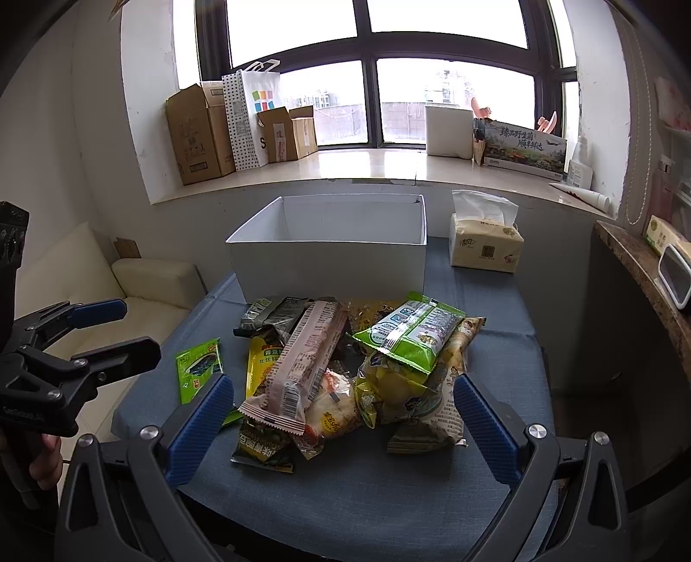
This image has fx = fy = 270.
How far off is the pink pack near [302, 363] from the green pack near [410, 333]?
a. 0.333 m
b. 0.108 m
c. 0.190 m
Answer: b
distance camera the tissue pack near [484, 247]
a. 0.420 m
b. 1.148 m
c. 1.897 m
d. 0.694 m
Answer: a
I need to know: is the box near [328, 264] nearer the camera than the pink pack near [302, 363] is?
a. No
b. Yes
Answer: a
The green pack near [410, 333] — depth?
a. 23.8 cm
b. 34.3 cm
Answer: a
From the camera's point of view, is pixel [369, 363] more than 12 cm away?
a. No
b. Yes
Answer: b
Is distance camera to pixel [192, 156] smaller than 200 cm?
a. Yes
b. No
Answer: a
